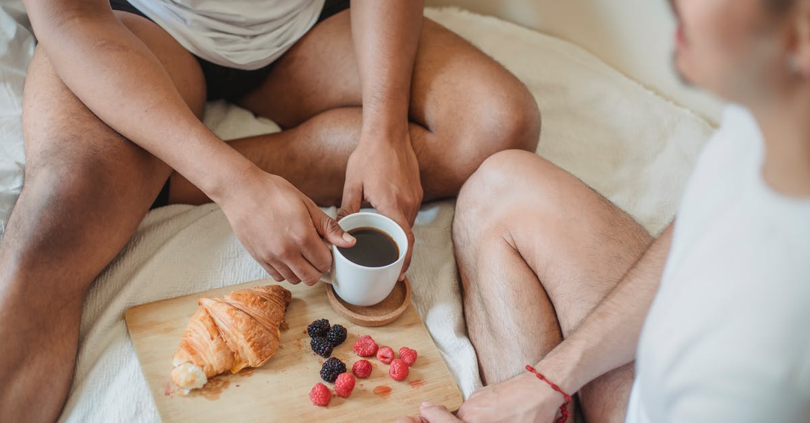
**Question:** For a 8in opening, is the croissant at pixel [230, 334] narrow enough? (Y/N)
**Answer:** Y

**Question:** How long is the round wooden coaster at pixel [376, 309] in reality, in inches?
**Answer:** 3.3in

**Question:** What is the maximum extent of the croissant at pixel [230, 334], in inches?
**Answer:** 5.8in

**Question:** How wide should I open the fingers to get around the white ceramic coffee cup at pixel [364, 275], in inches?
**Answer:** 2.9in

